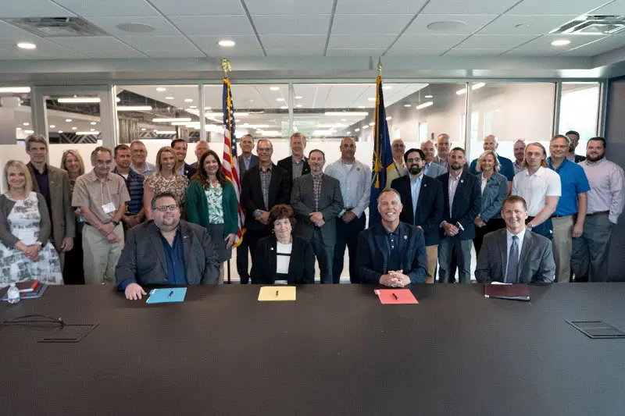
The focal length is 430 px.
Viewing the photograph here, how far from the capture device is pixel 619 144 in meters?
5.48

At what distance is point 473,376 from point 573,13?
10.9ft

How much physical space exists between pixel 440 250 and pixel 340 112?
8.64 feet

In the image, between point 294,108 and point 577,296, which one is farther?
point 294,108

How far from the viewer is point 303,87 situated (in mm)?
5766

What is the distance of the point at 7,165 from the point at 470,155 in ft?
17.4

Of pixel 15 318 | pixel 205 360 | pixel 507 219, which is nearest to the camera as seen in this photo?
pixel 205 360

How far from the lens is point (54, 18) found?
3.50m

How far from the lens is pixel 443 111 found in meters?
5.82

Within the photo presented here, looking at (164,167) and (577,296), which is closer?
(577,296)

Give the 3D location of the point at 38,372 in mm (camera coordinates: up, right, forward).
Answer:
(-559, -929, 1447)

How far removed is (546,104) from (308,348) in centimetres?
568

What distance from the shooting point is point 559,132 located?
5.84 meters

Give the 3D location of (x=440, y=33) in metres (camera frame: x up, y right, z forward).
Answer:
(1.64, 1.20, 4.00)

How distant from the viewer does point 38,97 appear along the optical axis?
226 inches

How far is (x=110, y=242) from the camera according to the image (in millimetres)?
3812

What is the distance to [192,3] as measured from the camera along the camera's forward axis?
315 centimetres

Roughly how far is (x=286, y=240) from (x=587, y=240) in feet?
10.9

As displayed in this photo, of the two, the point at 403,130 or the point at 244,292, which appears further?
the point at 403,130

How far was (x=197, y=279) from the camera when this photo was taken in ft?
8.89

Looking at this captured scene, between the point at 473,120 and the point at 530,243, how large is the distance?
362 centimetres

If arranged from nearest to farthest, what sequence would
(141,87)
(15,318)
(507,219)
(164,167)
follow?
(15,318), (507,219), (164,167), (141,87)

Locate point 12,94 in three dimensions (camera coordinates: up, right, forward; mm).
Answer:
(1528, -4041, 5754)
